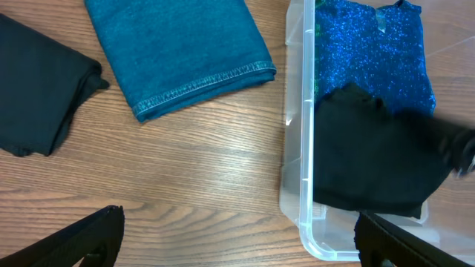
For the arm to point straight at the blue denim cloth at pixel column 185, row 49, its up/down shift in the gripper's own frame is three centimetres up.
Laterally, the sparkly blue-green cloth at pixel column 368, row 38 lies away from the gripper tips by twenty-one centimetres to the right.
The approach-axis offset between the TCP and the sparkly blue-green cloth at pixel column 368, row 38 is thirty-five centimetres.
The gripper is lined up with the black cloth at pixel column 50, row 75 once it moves twenty-four centimetres to the left and one centimetre up.
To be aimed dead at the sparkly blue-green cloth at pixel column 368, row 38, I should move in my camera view up.
